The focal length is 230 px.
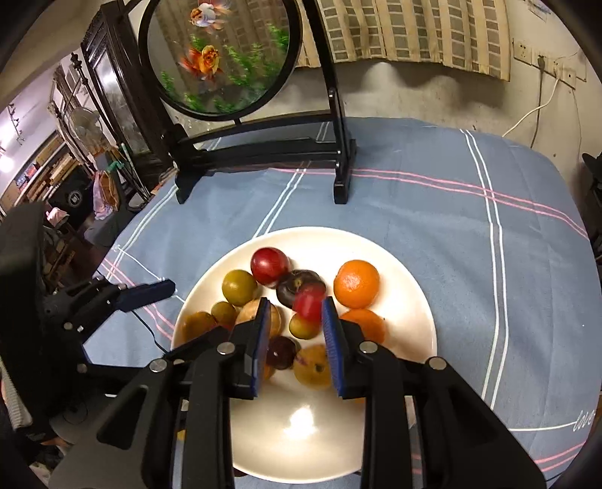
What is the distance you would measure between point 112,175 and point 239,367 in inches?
79.36

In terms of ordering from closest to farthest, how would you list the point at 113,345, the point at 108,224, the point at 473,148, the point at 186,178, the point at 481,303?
the point at 481,303, the point at 113,345, the point at 473,148, the point at 186,178, the point at 108,224

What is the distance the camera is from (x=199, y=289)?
24.5cm

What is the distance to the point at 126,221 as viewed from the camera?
1556mm

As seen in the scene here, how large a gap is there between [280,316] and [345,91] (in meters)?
0.938

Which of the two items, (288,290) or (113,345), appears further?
(113,345)

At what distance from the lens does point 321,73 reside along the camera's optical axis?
0.736m

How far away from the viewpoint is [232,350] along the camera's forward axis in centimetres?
7.7

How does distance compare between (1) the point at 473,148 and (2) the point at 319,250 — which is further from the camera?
(1) the point at 473,148

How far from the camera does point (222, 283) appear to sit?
23.9cm

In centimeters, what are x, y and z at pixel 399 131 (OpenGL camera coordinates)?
(19.4, 22.1, -37.6)

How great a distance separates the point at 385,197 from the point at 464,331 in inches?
7.83

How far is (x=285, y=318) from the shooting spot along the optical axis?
0.226 m

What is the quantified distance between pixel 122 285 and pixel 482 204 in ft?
1.314

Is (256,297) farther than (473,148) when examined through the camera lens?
No

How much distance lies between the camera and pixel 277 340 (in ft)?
0.618

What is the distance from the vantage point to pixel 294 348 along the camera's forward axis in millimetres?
186

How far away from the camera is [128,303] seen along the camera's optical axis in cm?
14.1

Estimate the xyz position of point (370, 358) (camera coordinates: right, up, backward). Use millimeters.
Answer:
(24, -38, -70)

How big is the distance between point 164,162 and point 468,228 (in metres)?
1.587

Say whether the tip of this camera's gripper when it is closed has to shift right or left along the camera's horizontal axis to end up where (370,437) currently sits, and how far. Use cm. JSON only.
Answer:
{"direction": "right", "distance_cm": 1.7}

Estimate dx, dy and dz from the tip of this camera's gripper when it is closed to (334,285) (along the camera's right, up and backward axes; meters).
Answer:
(0.031, 0.001, -0.075)

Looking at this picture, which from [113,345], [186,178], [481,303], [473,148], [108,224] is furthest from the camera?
[108,224]

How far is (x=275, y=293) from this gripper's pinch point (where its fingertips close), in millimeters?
121

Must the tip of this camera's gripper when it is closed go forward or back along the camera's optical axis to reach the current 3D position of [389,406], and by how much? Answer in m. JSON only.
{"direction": "back", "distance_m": 0.081}

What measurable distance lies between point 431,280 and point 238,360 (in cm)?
20.4

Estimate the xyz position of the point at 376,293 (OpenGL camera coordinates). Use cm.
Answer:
(6.8, -4.1, -18.8)
